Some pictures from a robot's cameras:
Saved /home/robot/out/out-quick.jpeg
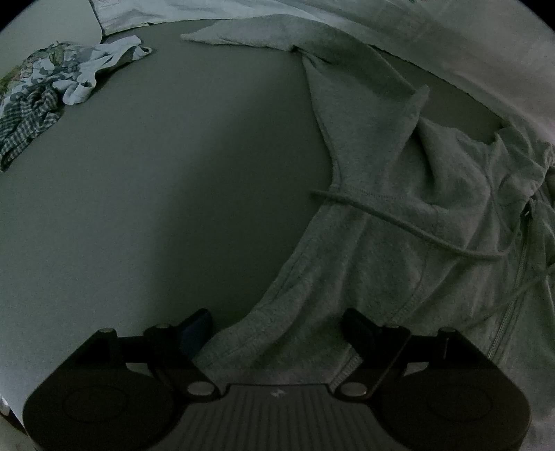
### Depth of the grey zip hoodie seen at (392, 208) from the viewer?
17.8 cm.

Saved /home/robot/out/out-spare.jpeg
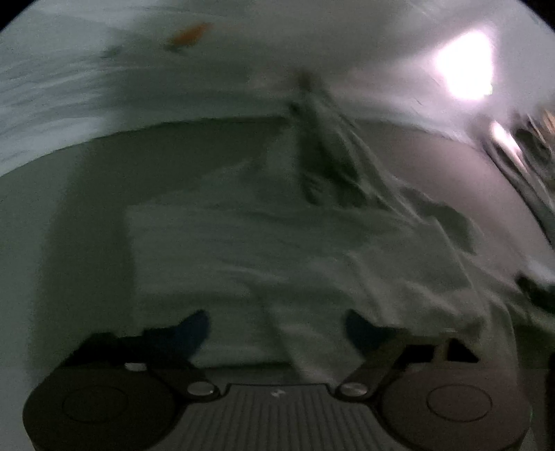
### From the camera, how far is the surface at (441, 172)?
32.0 cm.

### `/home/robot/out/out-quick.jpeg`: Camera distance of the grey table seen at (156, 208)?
18.8 cm.

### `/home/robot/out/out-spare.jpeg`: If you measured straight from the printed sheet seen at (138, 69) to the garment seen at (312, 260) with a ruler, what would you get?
36.9 cm.

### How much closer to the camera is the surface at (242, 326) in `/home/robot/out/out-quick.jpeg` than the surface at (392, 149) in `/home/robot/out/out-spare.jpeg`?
19.2 cm.

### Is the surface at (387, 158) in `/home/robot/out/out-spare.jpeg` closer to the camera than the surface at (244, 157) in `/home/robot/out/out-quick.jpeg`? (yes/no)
No.

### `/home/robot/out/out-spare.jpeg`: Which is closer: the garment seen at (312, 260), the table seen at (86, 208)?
The garment.

